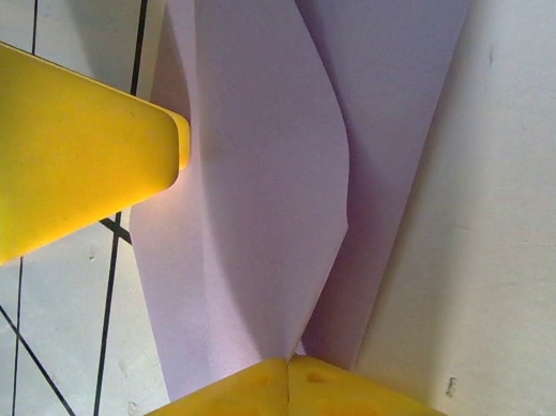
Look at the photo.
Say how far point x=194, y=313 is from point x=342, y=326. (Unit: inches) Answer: Approximately 2.0in.
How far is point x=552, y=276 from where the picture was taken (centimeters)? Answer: It's 6.5cm away.
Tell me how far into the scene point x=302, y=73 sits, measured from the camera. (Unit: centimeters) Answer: It's roughly 9.4cm from the lens.
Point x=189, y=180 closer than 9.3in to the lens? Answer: Yes.
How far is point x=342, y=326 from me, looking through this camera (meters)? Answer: Point x=342, y=326 sits about 0.091m away.
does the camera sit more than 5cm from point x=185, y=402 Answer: Yes.
